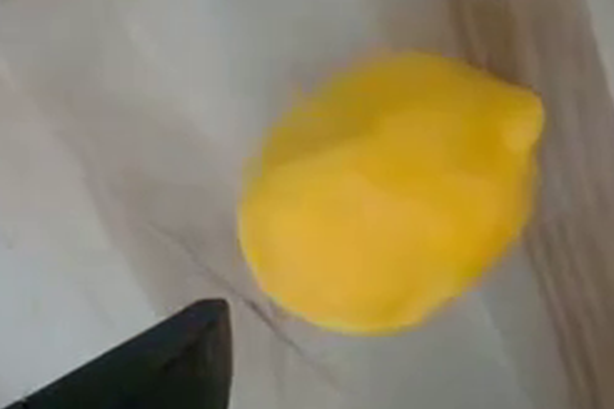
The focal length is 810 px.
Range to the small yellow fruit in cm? about 14.9 centimeters
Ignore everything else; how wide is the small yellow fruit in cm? about 5.3 centimeters
